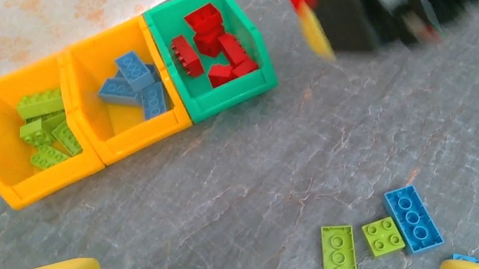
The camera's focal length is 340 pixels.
**Question:** If someone assumed the green open-top plastic bin at (234, 100) was exactly as large as the small square lime green brick at (383, 235), would they underestimate or overestimate the size of the green open-top plastic bin at (234, 100)?
**Answer:** underestimate

**Question:** To centre the small square lime green brick at (383, 235) in the photo, should the camera be panned left or right?
**Answer:** right

**Question:** Someone sees this photo directly on a screen. Which half, left or right, should they look at to find the small square lime green brick at (383, 235)?
**Answer:** right

